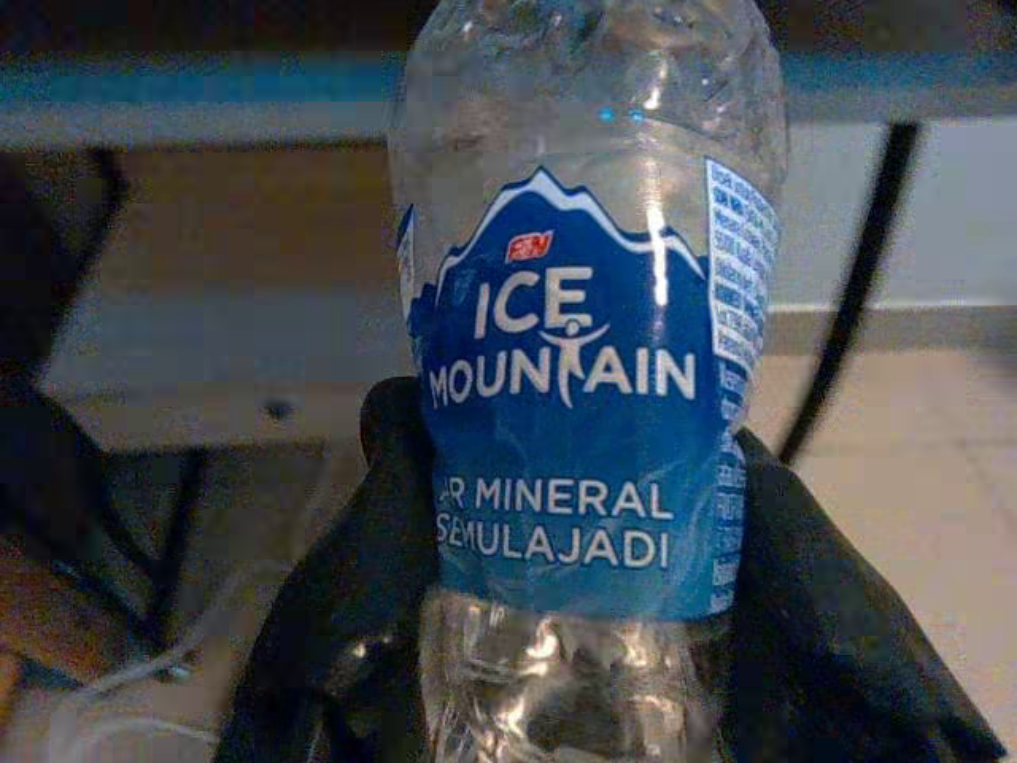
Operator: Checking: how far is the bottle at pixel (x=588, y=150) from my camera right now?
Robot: Approx. 6.5 centimetres
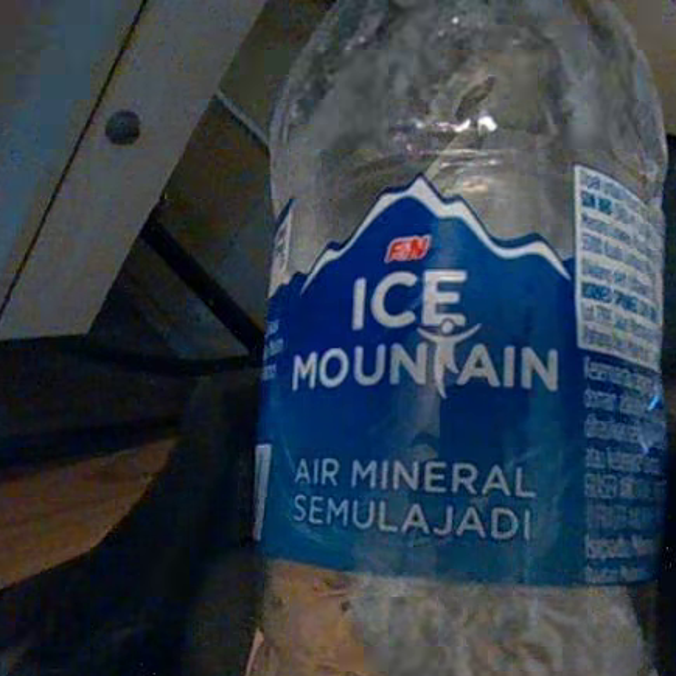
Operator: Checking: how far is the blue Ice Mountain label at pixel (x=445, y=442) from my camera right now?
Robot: Approx. 6.3 centimetres
